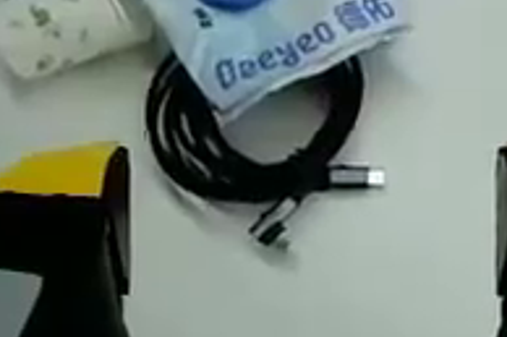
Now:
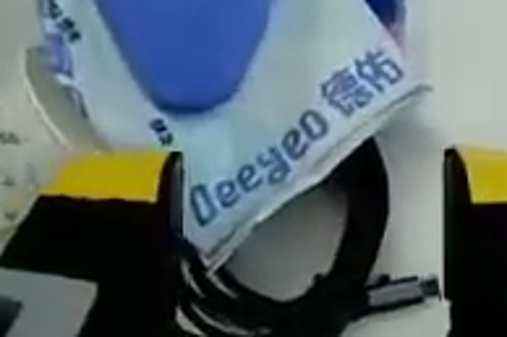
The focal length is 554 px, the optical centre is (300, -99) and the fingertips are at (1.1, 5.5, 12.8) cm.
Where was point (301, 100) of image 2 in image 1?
[317, 14]
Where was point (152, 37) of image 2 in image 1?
out of view
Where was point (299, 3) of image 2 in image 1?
out of view
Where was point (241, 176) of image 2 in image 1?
[261, 58]
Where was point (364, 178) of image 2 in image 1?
[344, 88]
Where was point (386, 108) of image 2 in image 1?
[378, 33]
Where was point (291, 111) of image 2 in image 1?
[308, 20]
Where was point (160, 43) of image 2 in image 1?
out of view
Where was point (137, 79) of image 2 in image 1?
out of view
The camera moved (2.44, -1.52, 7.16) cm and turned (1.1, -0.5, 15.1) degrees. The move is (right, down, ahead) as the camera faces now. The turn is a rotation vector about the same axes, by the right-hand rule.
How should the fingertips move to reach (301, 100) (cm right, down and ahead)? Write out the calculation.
Match in image 1: (317, 14)
Lens distortion: too large to triangulate
Depth ≈ 18.2 cm
Right of the camera ≈ 0.0 cm
Down from the camera ≈ 6.9 cm
From the fingertips = (right, down, depth) − fingertips = (0.0, 6.9, 18.2) − (1.1, 5.5, 12.8) = (-1.1, 1.4, 5.4) cm
Between the fingers? no
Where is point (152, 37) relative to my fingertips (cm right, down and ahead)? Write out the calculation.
Match in image 1: out of view, so can't triangulate
Depth ≈ 22.0 cm
Right of the camera ≈ -6.2 cm
Down from the camera ≈ 5.7 cm
From the fingertips = (right, down, depth) − fingertips = (-6.2, 5.7, 22.0) − (1.1, 5.5, 12.8) = (-7.3, 0.2, 9.2) cm
Between the fingers? no
